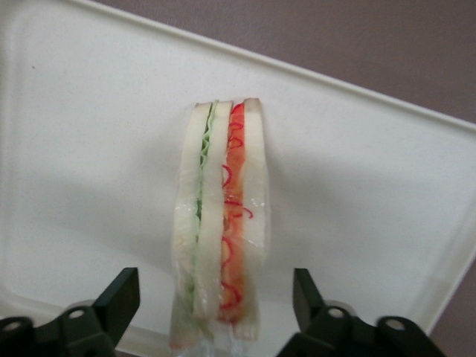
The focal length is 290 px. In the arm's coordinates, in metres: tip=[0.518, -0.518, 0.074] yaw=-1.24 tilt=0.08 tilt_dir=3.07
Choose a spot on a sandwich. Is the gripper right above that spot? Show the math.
Sandwich: at (221, 230)
Where the gripper would land: (218, 274)
Gap right in the image ≈ 0.002 m
Gap up in the image ≈ 0.028 m
Image right, in the arm's axes = (cos(yaw), sin(yaw)) = (cos(-1.24), sin(-1.24)) = (0.325, -0.946)
Image up, in the arm's axes = (-sin(yaw), cos(yaw)) = (0.946, 0.325)
Move = gap right × image right + gap up × image up = 0.002 × (0.325, -0.946) + 0.028 × (0.946, 0.325) = (0.027, 0.007) m
New position = tip + move = (0.518, -0.518) + (0.027, 0.007) = (0.545, -0.511) m
Length of the move = √(0.027² + 0.007²) = 0.028 m
Lined up (within 0.02 m)? 0.028 ≥ 0.02, so no
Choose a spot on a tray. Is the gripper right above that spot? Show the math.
Tray: at (90, 163)
Where the gripper would land: (218, 274)
Gap right in the image ≈ -0.105 m
Gap up in the image ≈ 0.051 m
Image right, in the arm's axes = (cos(yaw), sin(yaw)) = (cos(-1.24), sin(-1.24)) = (0.325, -0.946)
Image up, in the arm's axes = (-sin(yaw), cos(yaw)) = (0.946, 0.325)
Move = gap right × image right + gap up × image up = -0.105 × (0.325, -0.946) + 0.051 × (0.946, 0.325) = (0.014, 0.116) m
New position = tip + move = (0.518, -0.518) + (0.014, 0.116) = (0.532, -0.402) m
Length of the move = √(0.014² + 0.116²) = 0.117 m
Lined up (within 0.02 m)? 0.117 ≥ 0.02, so no
